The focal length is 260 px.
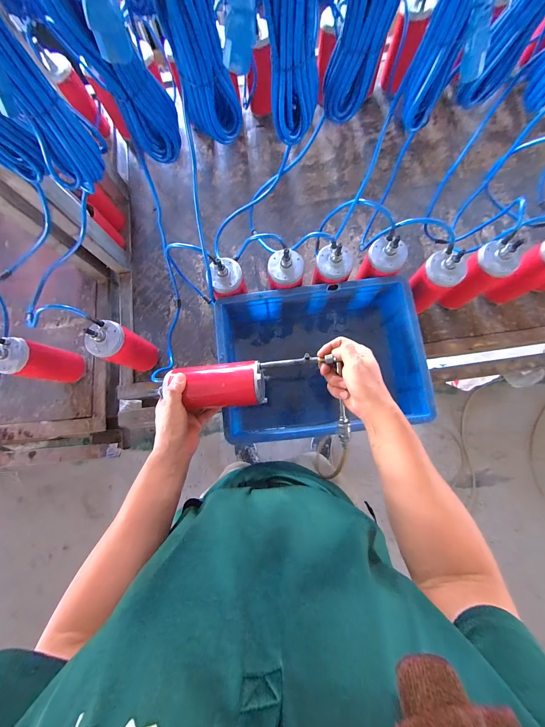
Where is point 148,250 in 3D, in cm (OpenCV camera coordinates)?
(-34.7, -31.6, 73.2)

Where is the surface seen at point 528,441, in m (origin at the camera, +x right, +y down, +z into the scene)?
(1.274, 0.389, 1.302)

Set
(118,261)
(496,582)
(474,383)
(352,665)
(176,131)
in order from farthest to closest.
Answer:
(474,383) → (118,261) → (176,131) → (496,582) → (352,665)

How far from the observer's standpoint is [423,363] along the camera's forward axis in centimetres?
50.5

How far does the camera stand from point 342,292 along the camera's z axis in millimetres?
546

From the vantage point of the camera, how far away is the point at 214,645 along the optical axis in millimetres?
191

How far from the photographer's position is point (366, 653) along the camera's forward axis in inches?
7.06

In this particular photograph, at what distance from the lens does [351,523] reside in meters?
0.37

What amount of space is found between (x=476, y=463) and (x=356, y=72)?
158.1cm

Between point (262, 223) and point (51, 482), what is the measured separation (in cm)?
170.0

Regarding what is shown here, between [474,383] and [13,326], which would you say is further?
[474,383]

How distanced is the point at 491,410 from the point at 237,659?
63.68 inches

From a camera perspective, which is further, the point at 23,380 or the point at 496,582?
the point at 23,380

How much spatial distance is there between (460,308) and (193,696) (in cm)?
79.7

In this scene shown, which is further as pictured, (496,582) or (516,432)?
(516,432)

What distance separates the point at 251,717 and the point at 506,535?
1.85 m

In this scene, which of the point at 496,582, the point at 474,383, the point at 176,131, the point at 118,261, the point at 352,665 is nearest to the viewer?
the point at 352,665

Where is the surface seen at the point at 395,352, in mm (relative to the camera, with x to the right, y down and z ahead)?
(277, -24, 592)

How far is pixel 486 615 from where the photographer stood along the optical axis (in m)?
0.25

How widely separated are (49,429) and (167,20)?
800mm

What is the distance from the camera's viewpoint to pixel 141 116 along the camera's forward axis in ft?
1.12

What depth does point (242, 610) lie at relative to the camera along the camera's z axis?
0.706ft

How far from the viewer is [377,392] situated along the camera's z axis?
14.92 inches
